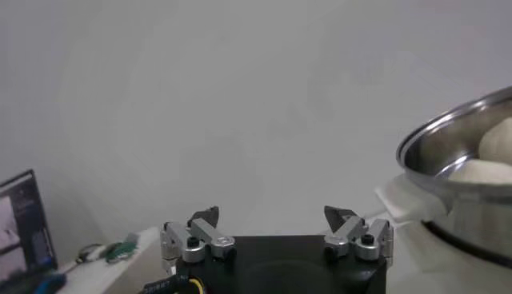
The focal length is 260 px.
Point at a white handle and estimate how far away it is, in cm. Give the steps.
Location: (411, 204)
Endpoints: (390, 215), (425, 191)
Span in pixels = √((425 − 390)² + (215 − 191)²) = 42 px
Real span ≈ 4.1 cm
Distance from the camera = focal length × real span ÷ span in pixels = 260 × 4.1 ÷ 42 = 25.4 cm
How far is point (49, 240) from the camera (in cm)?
58.8
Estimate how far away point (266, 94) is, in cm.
60.7
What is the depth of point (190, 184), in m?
0.67
